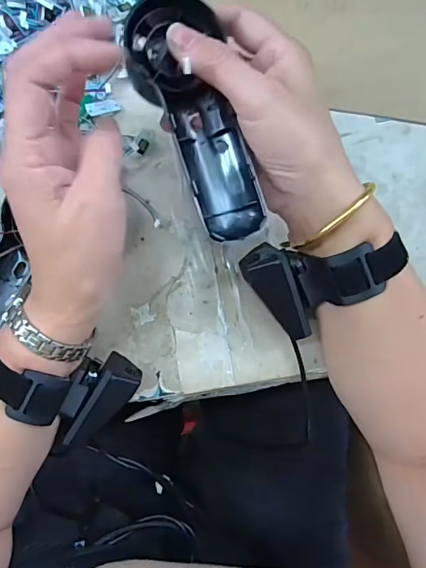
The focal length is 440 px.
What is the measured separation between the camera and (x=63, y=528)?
36.0cm

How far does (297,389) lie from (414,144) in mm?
248

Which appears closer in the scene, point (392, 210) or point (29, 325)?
point (29, 325)

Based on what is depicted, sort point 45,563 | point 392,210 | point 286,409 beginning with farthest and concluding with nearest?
point 286,409, point 392,210, point 45,563

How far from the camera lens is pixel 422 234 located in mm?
375

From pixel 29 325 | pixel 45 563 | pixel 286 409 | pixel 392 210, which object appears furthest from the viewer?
pixel 286 409

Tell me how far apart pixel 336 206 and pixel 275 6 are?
238 mm

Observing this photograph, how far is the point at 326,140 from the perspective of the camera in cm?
25.7

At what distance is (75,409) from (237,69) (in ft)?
0.772

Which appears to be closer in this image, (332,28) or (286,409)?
(332,28)

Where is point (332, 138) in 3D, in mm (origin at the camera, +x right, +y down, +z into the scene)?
(69, -85, 261)

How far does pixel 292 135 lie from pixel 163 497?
351 mm

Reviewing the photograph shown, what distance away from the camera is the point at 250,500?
433mm

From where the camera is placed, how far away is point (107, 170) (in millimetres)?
229

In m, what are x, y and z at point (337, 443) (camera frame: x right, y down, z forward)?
(0.115, 0.150, 0.419)

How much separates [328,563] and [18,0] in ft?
1.755

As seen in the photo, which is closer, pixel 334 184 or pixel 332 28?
pixel 334 184

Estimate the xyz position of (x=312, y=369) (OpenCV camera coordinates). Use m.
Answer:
(0.079, 0.069, 0.358)

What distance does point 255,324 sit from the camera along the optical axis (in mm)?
353

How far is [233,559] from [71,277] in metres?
0.334

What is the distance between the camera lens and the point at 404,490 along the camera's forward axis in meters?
0.323

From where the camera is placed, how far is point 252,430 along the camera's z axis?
1.500 ft

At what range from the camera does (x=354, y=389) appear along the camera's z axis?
0.330m
